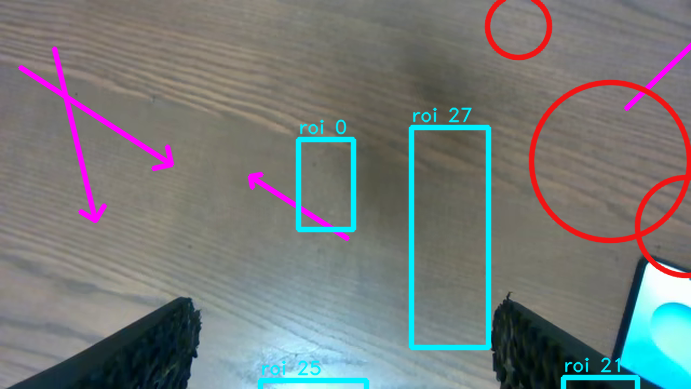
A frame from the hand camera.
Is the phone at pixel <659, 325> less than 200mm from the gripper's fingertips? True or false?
false
